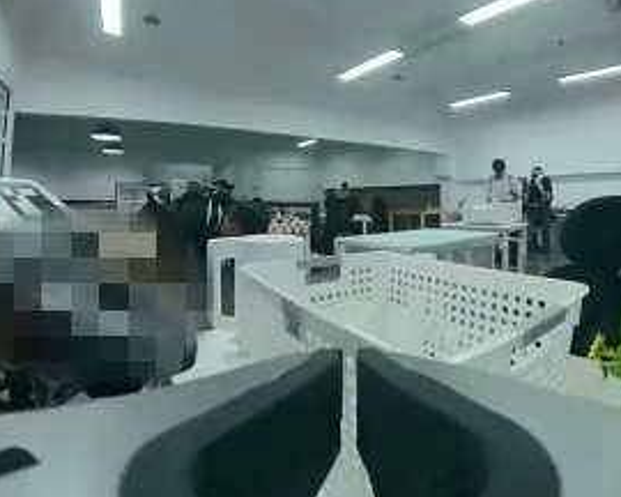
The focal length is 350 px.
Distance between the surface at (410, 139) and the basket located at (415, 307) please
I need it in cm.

650.0 centimetres

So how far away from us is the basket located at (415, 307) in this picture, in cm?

54.4 centimetres

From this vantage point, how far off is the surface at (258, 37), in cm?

475.4 centimetres

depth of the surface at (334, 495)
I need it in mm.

344 millimetres

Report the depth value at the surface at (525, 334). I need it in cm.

22.2 centimetres

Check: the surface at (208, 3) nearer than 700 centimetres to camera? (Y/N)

Y

